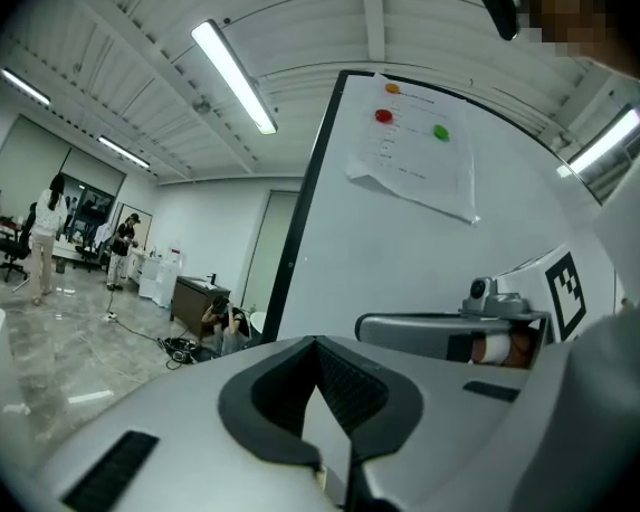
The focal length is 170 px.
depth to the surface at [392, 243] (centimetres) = 21
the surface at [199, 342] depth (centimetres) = 185
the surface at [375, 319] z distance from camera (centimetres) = 11
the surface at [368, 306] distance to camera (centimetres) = 20
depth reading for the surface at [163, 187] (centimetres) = 346
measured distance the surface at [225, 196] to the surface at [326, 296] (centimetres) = 359
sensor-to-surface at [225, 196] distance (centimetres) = 298
